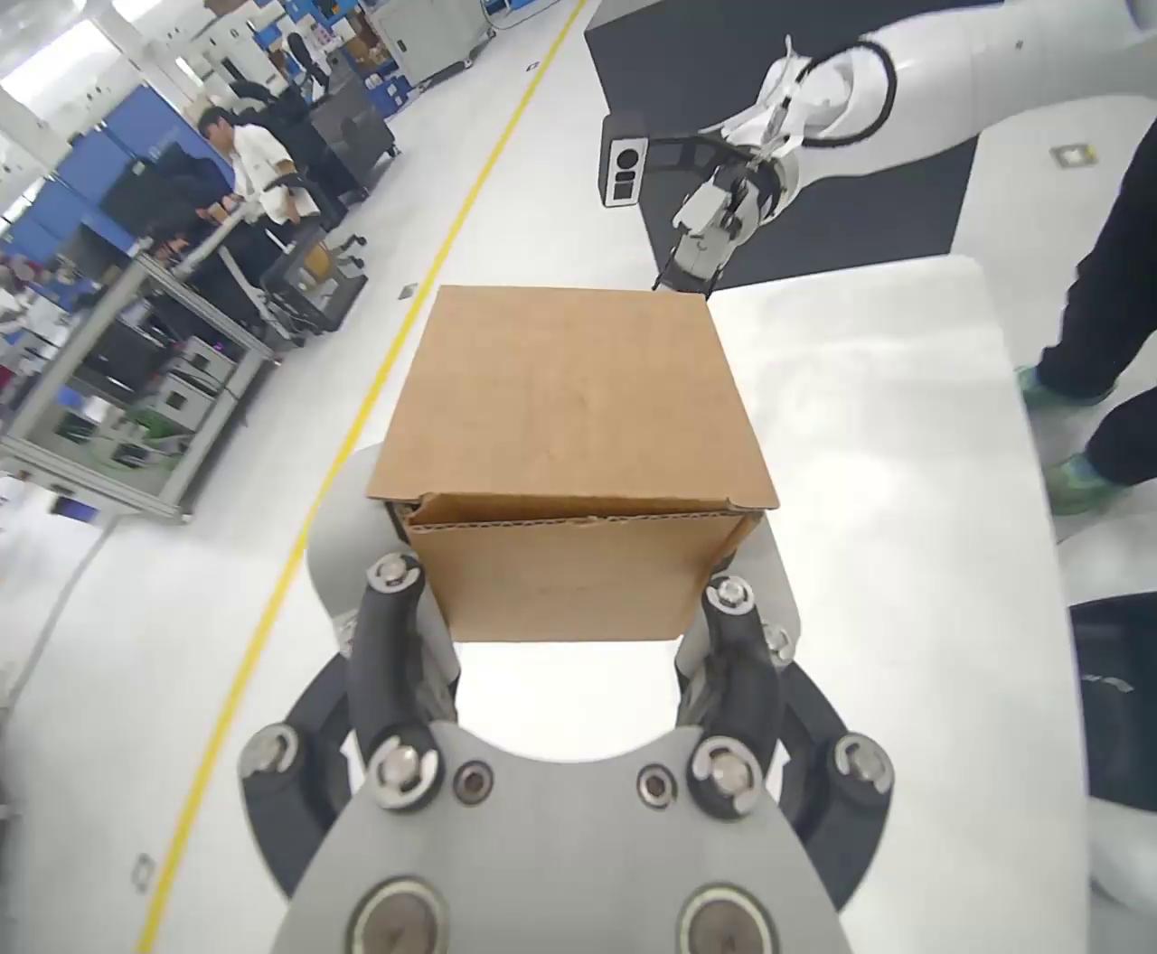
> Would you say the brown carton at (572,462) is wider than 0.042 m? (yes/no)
yes
